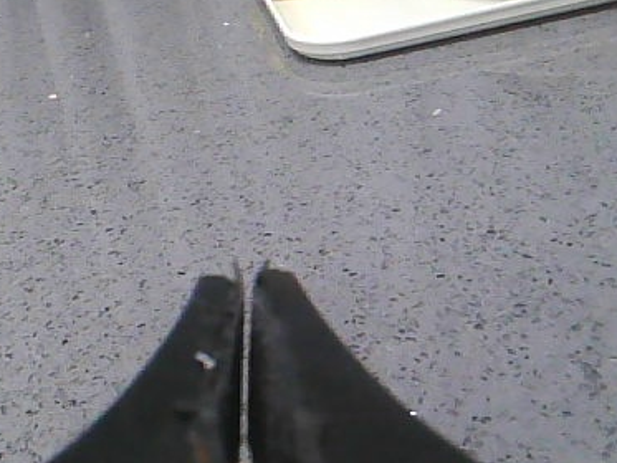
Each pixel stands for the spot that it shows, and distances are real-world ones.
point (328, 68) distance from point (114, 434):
14 in
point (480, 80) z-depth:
14 in
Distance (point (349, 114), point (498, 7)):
4 in
